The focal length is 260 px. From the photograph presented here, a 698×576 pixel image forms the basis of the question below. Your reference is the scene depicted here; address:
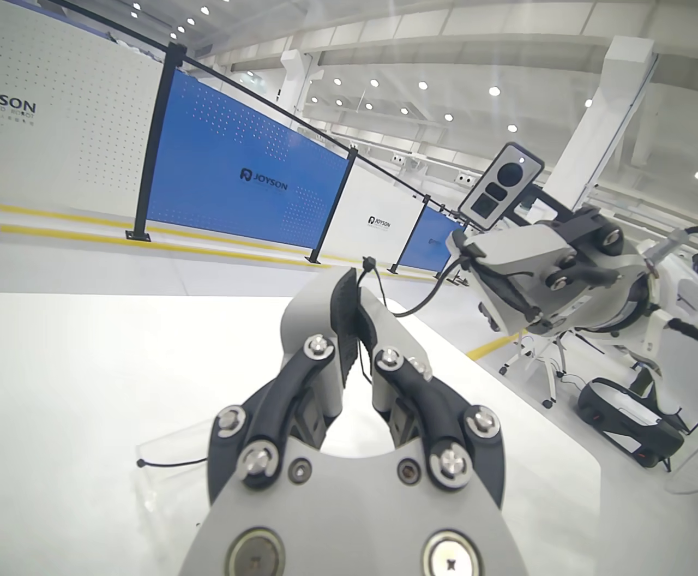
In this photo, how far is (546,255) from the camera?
118 mm

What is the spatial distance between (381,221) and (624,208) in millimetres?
3878

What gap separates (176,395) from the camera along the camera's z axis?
0.839 feet

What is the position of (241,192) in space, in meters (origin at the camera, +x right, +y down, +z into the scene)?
(-0.844, -0.704, 1.899)

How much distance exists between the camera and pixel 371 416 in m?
0.343

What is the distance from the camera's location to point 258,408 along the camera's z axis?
7.2 cm

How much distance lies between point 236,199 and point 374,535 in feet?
7.145

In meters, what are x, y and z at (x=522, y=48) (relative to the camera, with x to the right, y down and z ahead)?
(2.333, -3.359, 3.355)

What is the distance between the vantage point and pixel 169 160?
1.529m

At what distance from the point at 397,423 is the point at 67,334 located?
367 mm

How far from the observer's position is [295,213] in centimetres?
226.0

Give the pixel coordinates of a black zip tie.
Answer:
[369, 265]

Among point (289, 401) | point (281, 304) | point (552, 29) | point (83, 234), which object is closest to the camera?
point (289, 401)

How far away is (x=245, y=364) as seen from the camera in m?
0.332

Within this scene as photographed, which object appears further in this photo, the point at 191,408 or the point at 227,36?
the point at 227,36

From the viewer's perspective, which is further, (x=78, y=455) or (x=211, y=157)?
(x=211, y=157)

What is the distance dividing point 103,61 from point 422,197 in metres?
2.913

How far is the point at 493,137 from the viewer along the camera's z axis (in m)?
4.808
